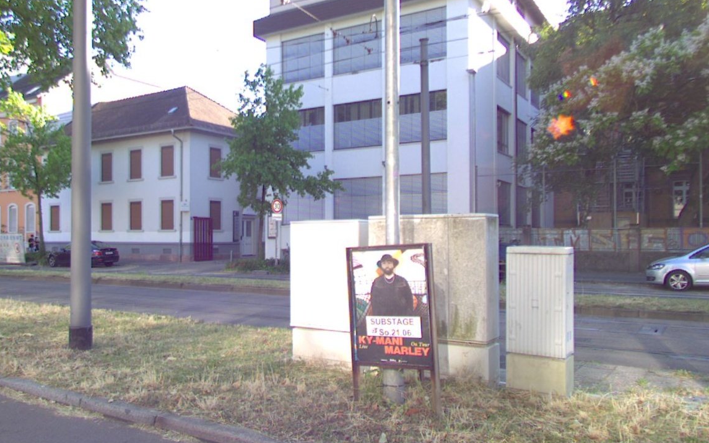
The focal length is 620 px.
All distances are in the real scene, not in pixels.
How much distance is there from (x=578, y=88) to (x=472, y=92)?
430 cm

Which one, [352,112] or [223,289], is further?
[352,112]

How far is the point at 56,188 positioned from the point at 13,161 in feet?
10.3

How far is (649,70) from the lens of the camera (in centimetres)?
2220

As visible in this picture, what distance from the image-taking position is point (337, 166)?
31.4 m

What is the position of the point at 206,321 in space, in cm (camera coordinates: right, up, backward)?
(-270, -178, -1100)

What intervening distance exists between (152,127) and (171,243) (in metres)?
7.19

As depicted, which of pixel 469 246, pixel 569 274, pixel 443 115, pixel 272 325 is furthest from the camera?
pixel 443 115

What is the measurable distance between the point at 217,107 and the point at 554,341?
123ft

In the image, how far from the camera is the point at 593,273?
84.4ft

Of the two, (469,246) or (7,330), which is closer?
(469,246)

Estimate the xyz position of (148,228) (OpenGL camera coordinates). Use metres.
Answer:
(-12.92, -0.43, -37.38)

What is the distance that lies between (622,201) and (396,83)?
42036mm

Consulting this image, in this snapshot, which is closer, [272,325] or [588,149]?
[272,325]

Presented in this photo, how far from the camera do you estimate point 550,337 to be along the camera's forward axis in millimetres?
10057

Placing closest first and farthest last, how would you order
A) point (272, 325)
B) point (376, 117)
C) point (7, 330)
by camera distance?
point (7, 330) < point (272, 325) < point (376, 117)

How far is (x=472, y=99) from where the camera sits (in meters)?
28.9

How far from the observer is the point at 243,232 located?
135 ft

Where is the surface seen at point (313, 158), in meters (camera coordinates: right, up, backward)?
(-1.89, 2.72, -27.58)

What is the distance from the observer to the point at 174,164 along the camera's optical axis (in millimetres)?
36433

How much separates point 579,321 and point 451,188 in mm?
23526

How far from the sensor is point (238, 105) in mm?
28043

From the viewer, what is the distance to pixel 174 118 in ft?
124
